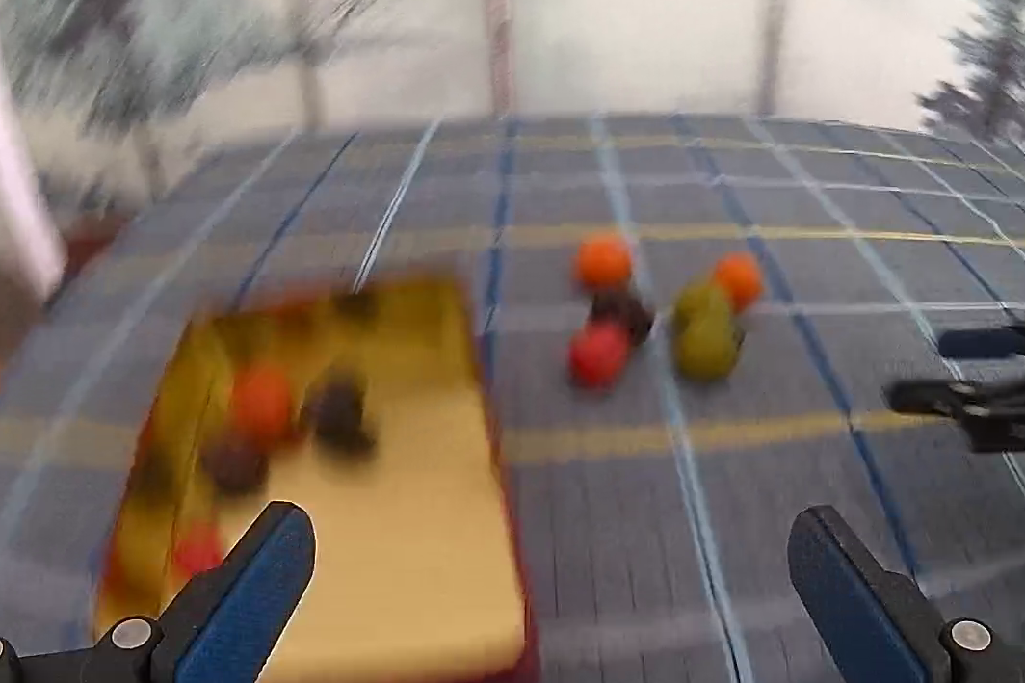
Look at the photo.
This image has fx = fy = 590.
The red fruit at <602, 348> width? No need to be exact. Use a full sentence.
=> The red fruit at <602, 348> has a width of 3 cm.
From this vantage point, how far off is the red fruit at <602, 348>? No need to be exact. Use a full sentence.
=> The camera sees the red fruit at <602, 348> at a depth of 32 cm.
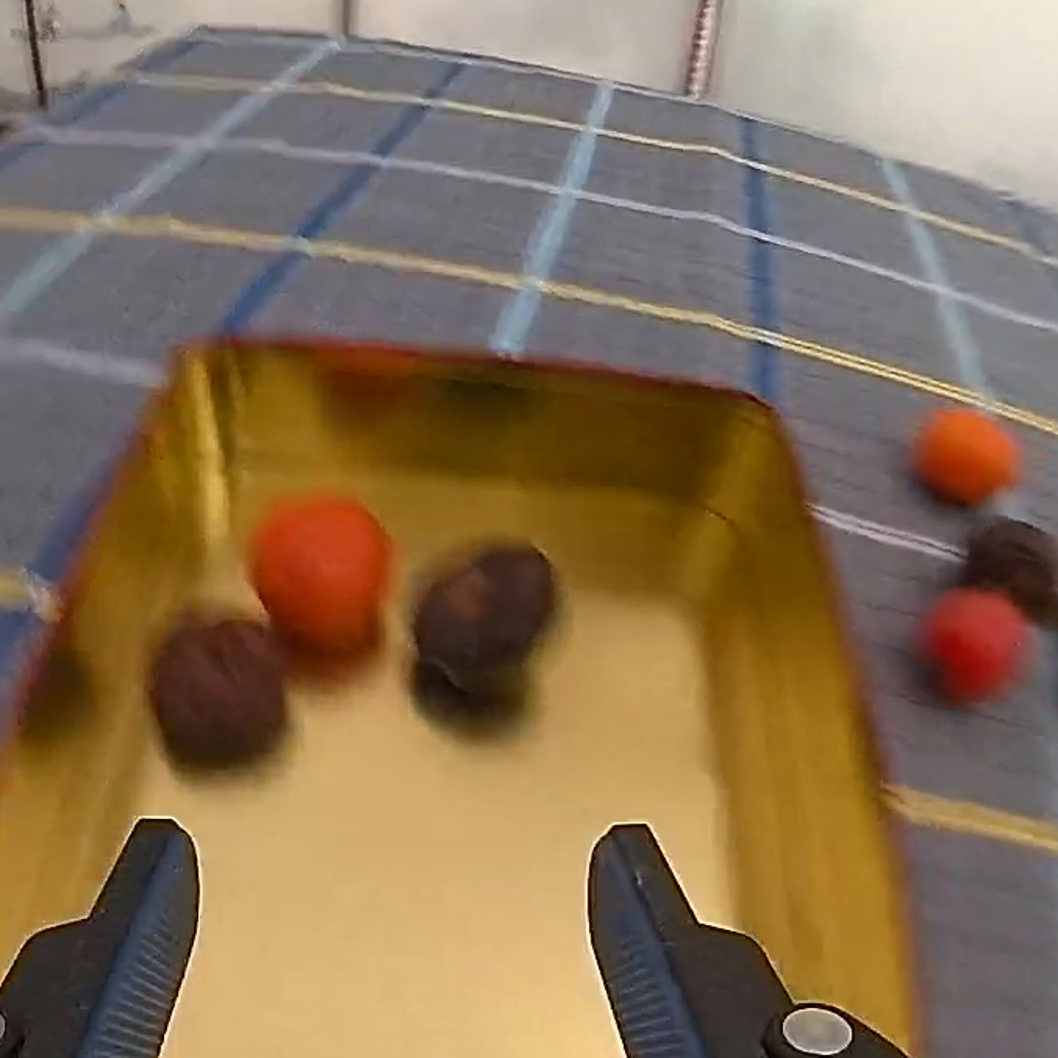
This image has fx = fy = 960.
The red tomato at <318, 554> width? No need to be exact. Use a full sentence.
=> The red tomato at <318, 554> has a width of 4 cm.
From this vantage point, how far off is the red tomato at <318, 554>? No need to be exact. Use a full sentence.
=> The camera sees the red tomato at <318, 554> at a depth of 24 cm.
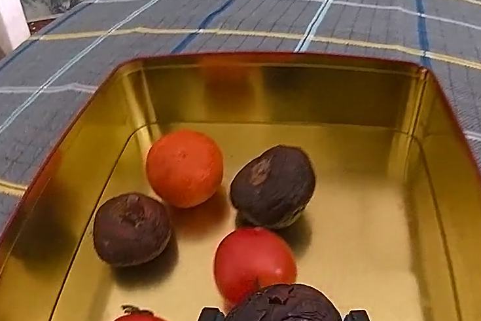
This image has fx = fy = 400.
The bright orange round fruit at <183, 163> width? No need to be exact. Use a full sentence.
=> The bright orange round fruit at <183, 163> has a width of 4 cm.
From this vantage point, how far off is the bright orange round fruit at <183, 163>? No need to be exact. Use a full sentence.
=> The camera sees the bright orange round fruit at <183, 163> at a depth of 18 cm.
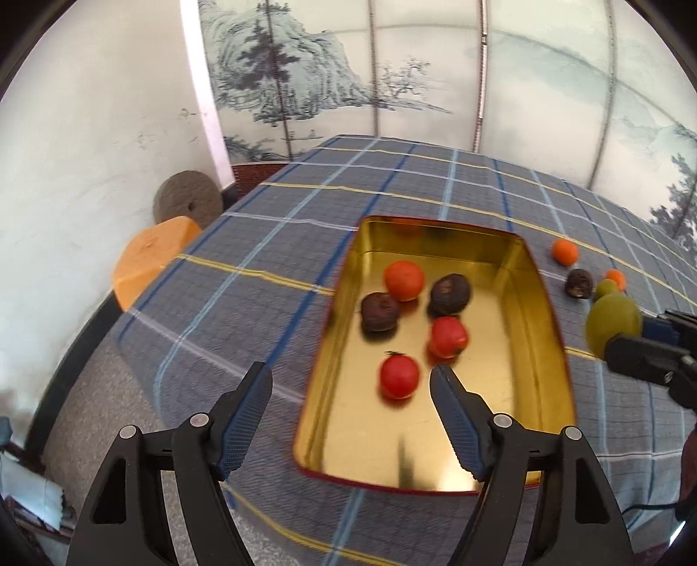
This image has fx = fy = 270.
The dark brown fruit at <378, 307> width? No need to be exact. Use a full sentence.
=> The dark brown fruit at <378, 307> has a width of 3 cm.
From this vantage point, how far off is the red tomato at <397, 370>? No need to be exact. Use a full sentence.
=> The camera sees the red tomato at <397, 370> at a depth of 18 cm.
